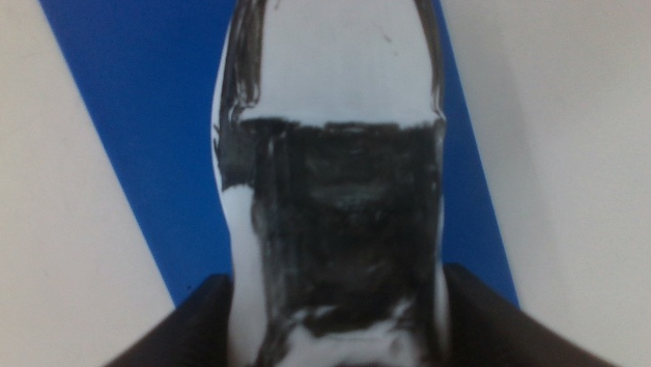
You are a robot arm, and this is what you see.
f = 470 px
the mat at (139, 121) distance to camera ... 0.132 m
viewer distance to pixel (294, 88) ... 0.089 m
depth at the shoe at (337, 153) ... 0.087 m
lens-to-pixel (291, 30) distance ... 0.090 m
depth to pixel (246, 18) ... 0.092 m
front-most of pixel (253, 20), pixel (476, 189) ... Pixel (253, 20)
